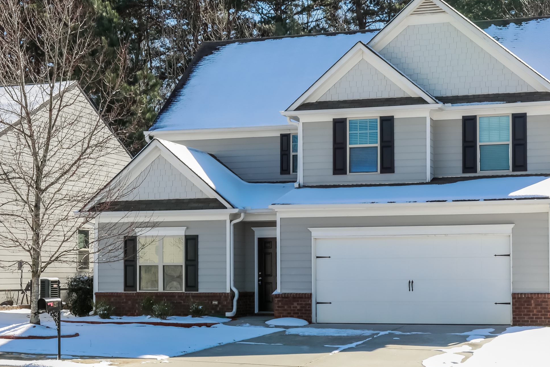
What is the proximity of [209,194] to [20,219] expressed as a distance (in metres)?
5.68

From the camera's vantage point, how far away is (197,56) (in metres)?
31.7

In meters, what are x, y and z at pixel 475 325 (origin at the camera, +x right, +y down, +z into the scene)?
(4.99, 3.54, 20.77)

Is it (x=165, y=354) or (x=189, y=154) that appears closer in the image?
(x=165, y=354)

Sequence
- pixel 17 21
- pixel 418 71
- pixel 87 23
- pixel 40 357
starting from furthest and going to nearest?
pixel 87 23 > pixel 418 71 > pixel 17 21 > pixel 40 357

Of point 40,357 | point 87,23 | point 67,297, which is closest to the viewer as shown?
point 40,357

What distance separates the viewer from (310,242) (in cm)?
2283

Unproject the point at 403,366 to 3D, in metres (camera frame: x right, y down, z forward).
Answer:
(2.28, 3.23, 14.82)

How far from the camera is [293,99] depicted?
88.9 ft

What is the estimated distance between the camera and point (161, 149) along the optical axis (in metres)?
24.2

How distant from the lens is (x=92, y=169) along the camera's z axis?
31.3 meters

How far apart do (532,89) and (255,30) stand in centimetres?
2666

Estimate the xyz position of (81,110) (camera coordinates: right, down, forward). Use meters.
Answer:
(-7.26, -2.76, 31.64)

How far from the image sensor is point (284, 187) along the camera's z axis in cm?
2562

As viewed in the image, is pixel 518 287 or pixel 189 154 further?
pixel 189 154

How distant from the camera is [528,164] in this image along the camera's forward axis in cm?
2258

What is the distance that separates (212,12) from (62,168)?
26.6m

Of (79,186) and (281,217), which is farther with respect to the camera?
(79,186)

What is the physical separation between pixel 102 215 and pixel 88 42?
496cm

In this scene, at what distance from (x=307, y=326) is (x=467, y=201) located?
16.9 ft

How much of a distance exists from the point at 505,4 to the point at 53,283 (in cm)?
3060

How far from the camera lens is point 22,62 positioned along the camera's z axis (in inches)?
798

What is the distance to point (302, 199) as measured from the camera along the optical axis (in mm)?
22892
